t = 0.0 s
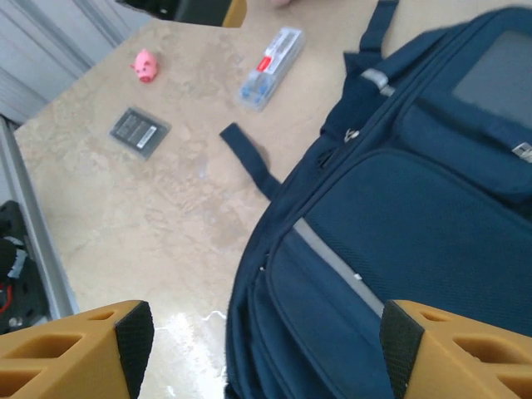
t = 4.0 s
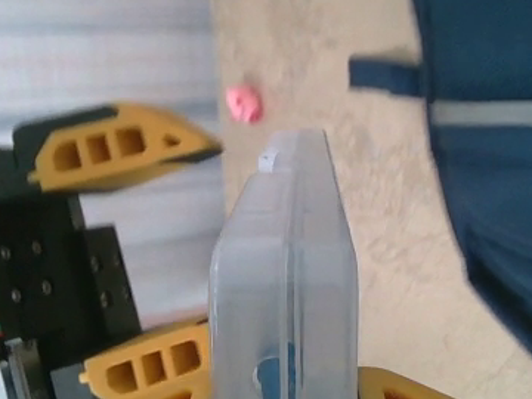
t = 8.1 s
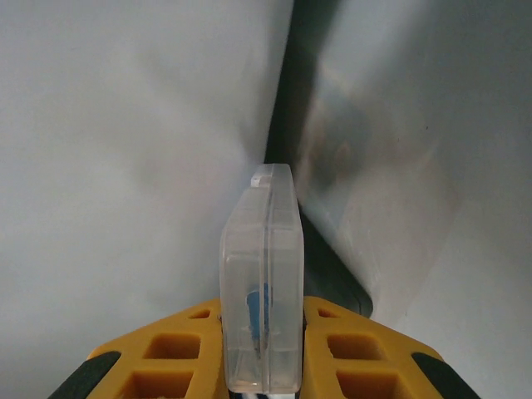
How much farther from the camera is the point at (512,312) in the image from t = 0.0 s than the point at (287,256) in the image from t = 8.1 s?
13.1cm
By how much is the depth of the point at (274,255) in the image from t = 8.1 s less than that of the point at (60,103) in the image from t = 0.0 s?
49.0cm
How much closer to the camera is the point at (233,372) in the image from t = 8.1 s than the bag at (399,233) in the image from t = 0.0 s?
16.2cm
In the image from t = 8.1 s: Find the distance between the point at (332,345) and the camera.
6.6cm
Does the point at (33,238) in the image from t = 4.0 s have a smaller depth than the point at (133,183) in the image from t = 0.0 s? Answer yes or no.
yes
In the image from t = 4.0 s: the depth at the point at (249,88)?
62.9cm
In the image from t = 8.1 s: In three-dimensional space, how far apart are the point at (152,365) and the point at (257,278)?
2.5cm
